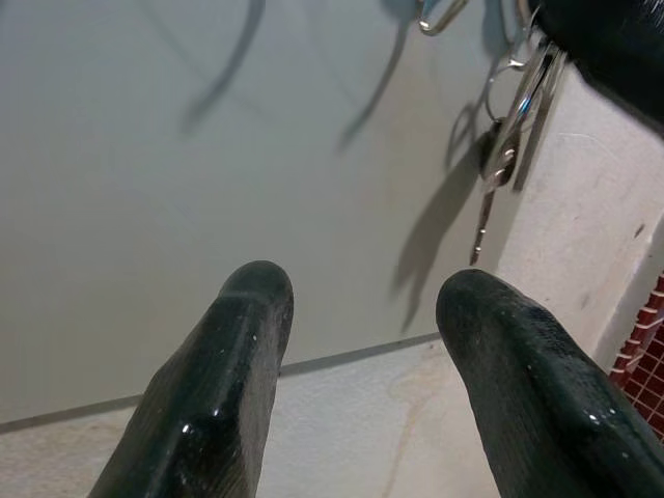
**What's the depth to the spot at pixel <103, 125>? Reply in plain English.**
Looks like 4.9 inches.

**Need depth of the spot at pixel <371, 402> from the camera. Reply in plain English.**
Somewhere near 10.7 inches.

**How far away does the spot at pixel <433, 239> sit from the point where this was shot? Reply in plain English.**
8.9 inches.

